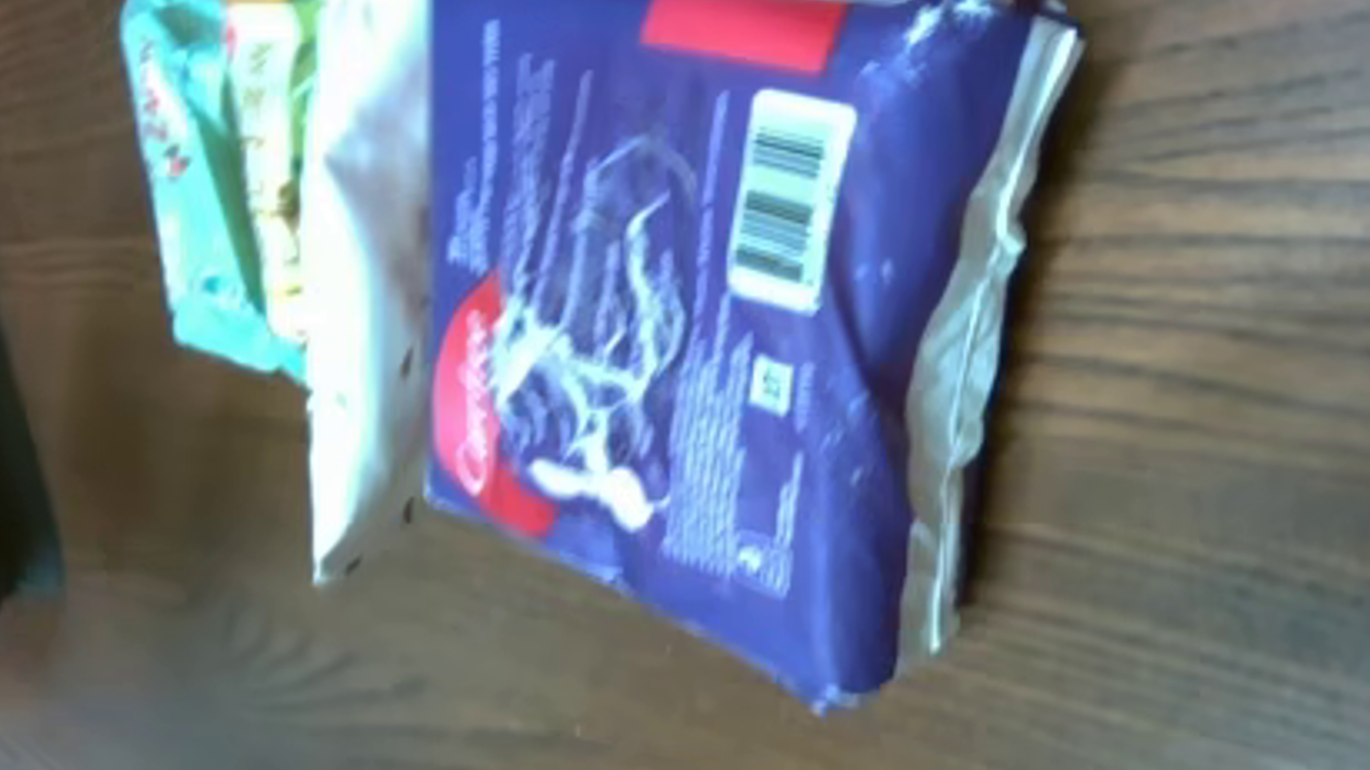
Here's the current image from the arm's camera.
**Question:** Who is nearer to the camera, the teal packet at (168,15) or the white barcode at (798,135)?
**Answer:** The white barcode.

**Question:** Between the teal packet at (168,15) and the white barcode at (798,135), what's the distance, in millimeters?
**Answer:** About 269 mm.

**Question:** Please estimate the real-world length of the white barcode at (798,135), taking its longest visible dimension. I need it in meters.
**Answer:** About 0.033 m.

